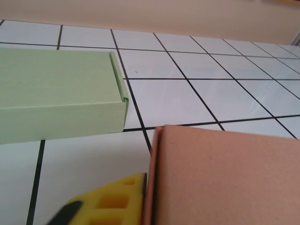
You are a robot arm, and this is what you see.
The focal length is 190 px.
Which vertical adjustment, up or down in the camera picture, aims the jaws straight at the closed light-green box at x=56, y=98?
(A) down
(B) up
(B) up
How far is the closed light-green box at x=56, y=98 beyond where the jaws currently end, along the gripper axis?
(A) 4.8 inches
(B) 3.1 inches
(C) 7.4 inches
(B) 3.1 inches
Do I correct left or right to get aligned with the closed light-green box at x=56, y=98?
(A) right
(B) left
(B) left
